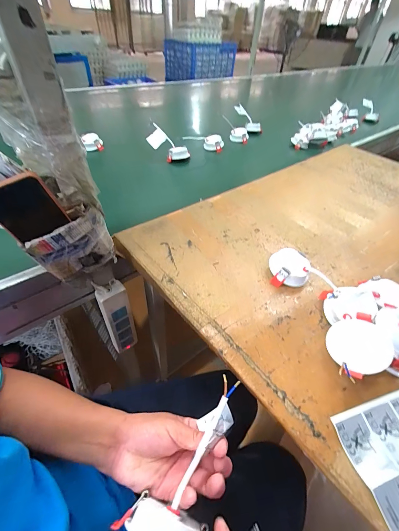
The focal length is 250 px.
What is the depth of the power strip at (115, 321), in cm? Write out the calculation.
Endpoints: (108, 283), (130, 348)
Real size ≈ 15.9 cm
Apparent size = √((130 − 108)² + (348 − 283)²) = 69 px
Depth = focal length × real size / apparent size = 250 × 15.9 / 69 = 57.6 cm
